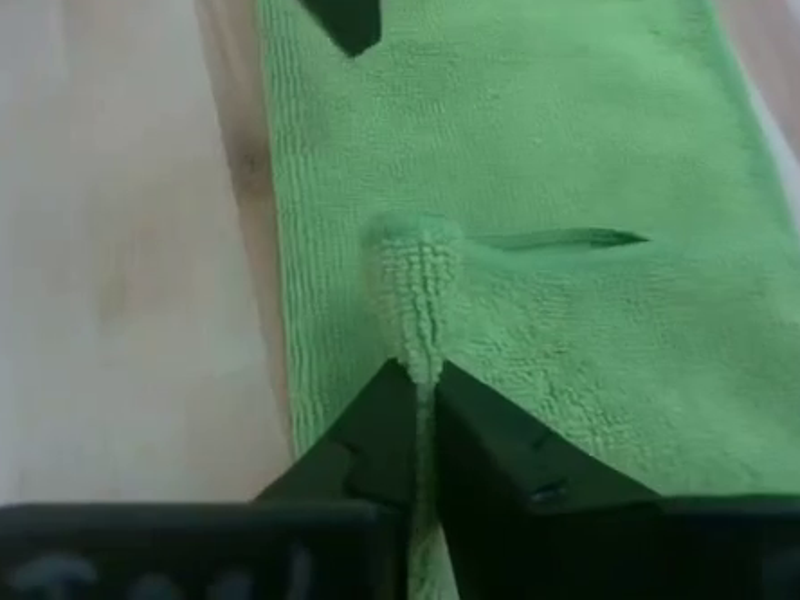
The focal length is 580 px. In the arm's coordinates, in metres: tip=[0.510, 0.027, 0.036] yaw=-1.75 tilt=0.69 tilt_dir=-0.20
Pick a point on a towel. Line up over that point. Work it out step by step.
Towel: at (411, 303)
Where the gripper would land: (395, 408)
Offset right in the picture: about -0.002 m
Offset up in the picture: about 0.011 m
Picture right, in the arm's axes = (cos(yaw), sin(yaw)) = (cos(-1.75), sin(-1.75)) = (-0.178, -0.984)
Picture up, in the arm's axes = (-sin(yaw), cos(yaw)) = (0.984, -0.178)
Move = offset right * picture right + offset up * picture up = -0.002 * (-0.178, -0.984) + 0.011 * (0.984, -0.178) = (0.011, 0.000) m
New position = tip + move = (0.510, 0.027) + (0.011, 0.000) = (0.521, 0.027) m
Distance to move = sqrt(0.011^2 + 0.000^2) = 0.011 m
Lined up already (within 0.02 m)? 0.011 < 0.02, so yes
